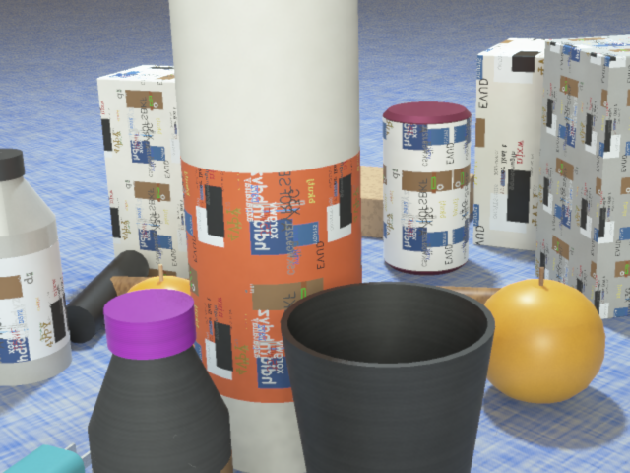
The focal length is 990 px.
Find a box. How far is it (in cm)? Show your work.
Position in the image: (508, 144)
Endpoints: (500, 246), (514, 38)
Size in the image = √((514 - 500)² + (246 - 38)²) = 208 px
Real size ≈ 17.6 cm
Depth = focal length × real size / size in the image = 990 × 17.6 / 208 = 83.8 cm
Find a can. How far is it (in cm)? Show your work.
Position in the image: (426, 186)
Endpoints: (427, 101), (427, 275)
Size in the image = 275 - 101 = 174 px
Real size ≈ 13.1 cm
Depth = focal length × real size / size in the image = 990 × 13.1 / 174 = 74.5 cm
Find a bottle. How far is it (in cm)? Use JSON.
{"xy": [157, 392], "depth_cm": 32.4}
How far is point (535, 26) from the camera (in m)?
2.22
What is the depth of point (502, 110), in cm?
76.9
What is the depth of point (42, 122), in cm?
134.5
